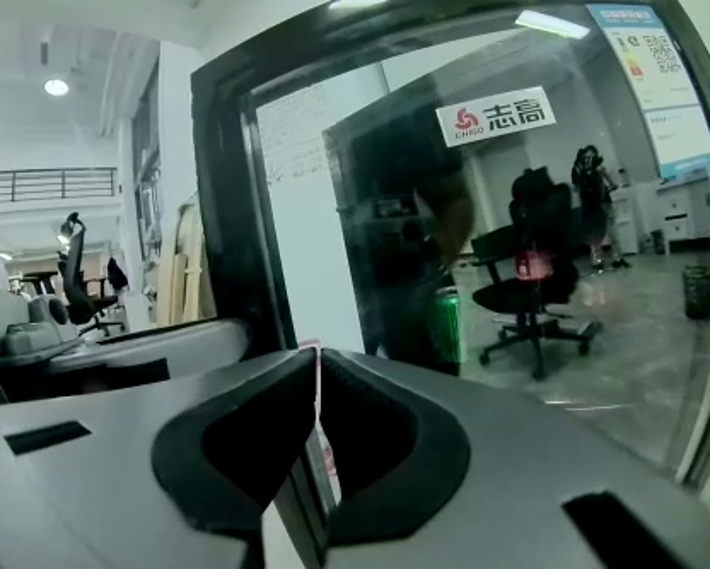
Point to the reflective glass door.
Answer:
(507, 222)

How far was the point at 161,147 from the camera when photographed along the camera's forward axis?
1907 millimetres

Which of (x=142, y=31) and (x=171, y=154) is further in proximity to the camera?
(x=171, y=154)

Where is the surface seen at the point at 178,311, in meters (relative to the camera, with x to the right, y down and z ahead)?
(-1.156, 0.227, 1.496)

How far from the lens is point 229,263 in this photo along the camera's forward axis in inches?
6.06

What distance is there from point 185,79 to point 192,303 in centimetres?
187.8

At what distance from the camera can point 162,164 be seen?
1.93 meters

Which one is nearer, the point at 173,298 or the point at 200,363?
the point at 200,363

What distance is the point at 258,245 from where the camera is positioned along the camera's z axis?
0.15 m

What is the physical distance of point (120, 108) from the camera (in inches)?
132.79

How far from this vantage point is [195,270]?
4.662ft

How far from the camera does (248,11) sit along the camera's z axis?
0.90 metres

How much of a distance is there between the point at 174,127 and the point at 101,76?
4.11 metres

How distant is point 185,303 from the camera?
1.48m

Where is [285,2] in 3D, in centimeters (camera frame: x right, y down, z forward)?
(-31.0, -138.8, 77.2)

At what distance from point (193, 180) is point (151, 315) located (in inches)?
49.90

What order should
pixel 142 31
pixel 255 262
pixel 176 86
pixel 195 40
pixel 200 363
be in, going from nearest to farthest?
pixel 200 363 → pixel 255 262 → pixel 142 31 → pixel 195 40 → pixel 176 86

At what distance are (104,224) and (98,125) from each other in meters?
2.55
